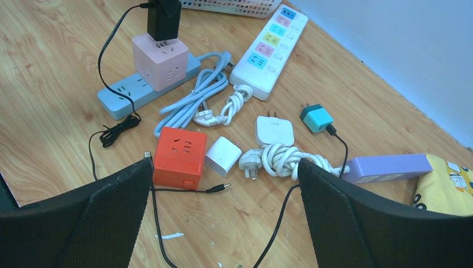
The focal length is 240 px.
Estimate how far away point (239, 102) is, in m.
0.402
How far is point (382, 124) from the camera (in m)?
0.506
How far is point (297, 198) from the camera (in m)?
0.368
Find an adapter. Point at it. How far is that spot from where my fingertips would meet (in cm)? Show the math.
Where the fingertips would meet: pixel (224, 164), depth ≈ 14.9 cm
Adapter: pixel (223, 153), depth ≈ 34.6 cm
Forward = object depth − fingertip depth = 34.6 − 14.9 = 19.7 cm
Right of the fingertips ≈ -0.9 cm
Down from the fingertips ≈ 1.0 cm
Distance = √(forward² + right² + down²) = √(19.7² + (-0.9)² + 1.0²) = 19.7 cm
